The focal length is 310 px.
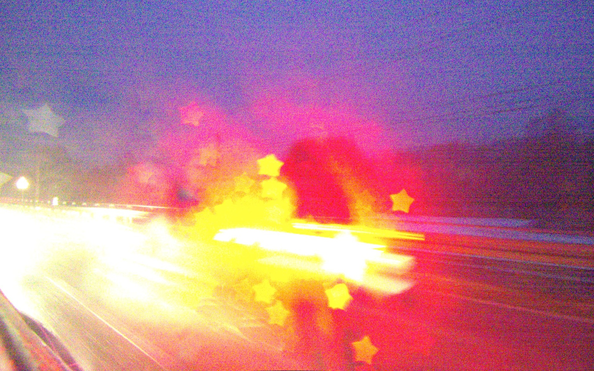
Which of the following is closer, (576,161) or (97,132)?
(97,132)

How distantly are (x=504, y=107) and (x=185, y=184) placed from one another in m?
7.09

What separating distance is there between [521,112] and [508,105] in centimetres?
28

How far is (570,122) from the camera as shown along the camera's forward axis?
3575 cm

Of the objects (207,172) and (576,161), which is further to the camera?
(576,161)

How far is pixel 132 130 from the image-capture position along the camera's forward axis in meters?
3.21

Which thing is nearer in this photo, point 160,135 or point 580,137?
point 160,135

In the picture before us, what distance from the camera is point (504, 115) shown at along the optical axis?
6.84 metres

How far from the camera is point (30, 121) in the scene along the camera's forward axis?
31.9 m

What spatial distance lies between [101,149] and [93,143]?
0.75ft

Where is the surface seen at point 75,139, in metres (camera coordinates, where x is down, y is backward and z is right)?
(-0.46, -3.26, -2.30)

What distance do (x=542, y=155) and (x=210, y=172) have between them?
4468 cm

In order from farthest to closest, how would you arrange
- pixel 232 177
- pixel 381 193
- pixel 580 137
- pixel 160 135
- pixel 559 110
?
pixel 559 110, pixel 580 137, pixel 232 177, pixel 160 135, pixel 381 193

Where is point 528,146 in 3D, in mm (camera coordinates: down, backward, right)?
(-4702, -38970, 29794)

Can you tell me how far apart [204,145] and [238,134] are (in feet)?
1.53

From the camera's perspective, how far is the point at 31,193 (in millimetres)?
32247

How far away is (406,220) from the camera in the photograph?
2.17 meters

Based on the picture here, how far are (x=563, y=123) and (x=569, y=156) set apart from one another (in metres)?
4.49

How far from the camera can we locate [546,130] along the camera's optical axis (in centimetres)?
3732

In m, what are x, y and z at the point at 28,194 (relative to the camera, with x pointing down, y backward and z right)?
(1.06, -32.22, -27.56)

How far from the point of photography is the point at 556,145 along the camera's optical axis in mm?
37293

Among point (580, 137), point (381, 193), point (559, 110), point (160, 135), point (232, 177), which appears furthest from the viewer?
point (559, 110)

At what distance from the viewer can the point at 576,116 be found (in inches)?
1387
